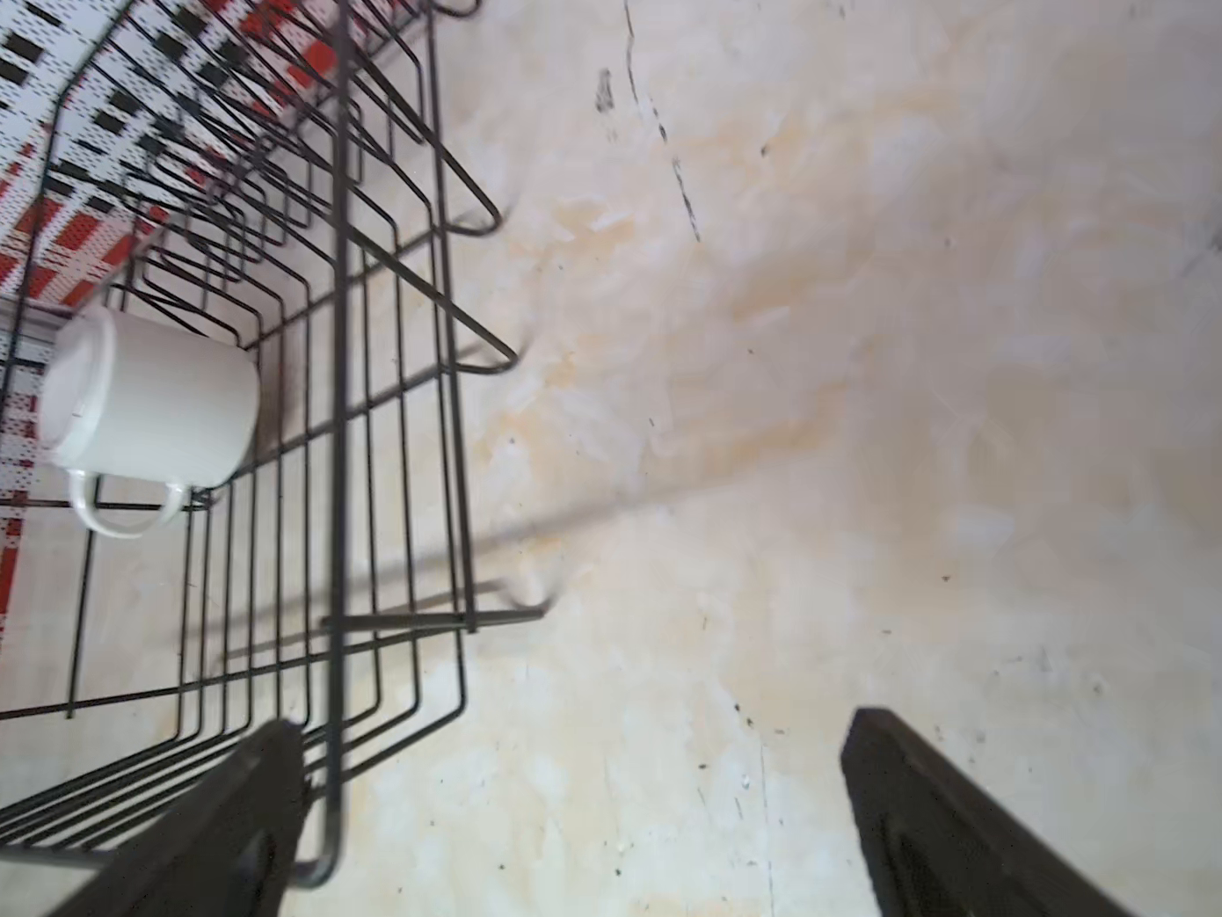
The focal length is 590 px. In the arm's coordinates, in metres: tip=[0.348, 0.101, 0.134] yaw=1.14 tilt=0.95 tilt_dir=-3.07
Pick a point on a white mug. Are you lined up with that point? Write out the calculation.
White mug: pixel (150, 393)
Going straight down, the gripper lands at: (782, 702)
Offset right in the image ≈ -0.287 m
Offset up in the image ≈ 0.136 m
Image right, in the arm's axes = (cos(yaw), sin(yaw)) = (cos(1.14), sin(1.14)) = (0.418, 0.909)
Image up, in the arm's axes = (-sin(yaw), cos(yaw)) = (-0.909, 0.418)
Move = offset right · image right + offset up · image up = -0.287 · (0.418, 0.909) + 0.136 · (-0.909, 0.418) = (-0.244, -0.204) m
Goal = tip + move = (0.348, 0.101) + (-0.244, -0.204) = (0.104, -0.103) m
Length of the move = √((-0.244)² + (-0.204)²) = 0.318 m
Lined up (within 0.02 m)? 0.318 ≥ 0.02, so no
